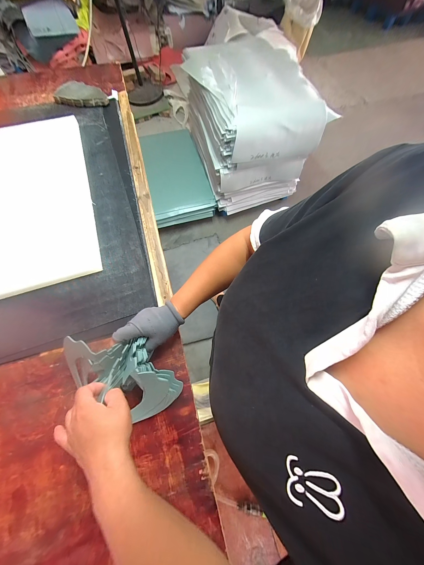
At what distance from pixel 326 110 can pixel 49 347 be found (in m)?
1.563

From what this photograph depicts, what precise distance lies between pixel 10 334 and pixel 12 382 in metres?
0.096

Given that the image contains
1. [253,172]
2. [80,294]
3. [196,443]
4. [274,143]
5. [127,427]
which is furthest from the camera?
[253,172]

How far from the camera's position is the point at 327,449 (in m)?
0.150

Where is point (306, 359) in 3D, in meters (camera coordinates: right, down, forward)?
(0.082, 0.068, 0.179)

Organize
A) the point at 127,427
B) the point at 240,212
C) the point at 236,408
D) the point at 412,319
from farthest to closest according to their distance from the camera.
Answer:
1. the point at 240,212
2. the point at 127,427
3. the point at 236,408
4. the point at 412,319

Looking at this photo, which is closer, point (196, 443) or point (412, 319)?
point (412, 319)

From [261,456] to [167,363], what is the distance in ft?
0.888

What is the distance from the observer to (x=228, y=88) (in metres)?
1.114

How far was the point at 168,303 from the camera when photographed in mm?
395

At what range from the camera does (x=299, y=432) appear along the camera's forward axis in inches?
6.58

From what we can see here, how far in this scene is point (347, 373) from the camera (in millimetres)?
161

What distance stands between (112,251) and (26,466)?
43.2cm

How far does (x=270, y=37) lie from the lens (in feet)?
5.381

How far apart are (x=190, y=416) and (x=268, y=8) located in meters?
2.709

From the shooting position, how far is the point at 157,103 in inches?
80.15

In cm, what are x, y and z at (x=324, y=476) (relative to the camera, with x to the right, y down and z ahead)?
(8.1, 14.0, 14.7)

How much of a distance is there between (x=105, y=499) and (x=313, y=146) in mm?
1634

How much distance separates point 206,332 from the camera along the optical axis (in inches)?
51.45

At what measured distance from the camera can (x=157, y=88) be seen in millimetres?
1960

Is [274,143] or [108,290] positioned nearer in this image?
[108,290]

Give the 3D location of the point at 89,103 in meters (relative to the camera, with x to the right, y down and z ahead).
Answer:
(-0.437, -0.641, 0.734)
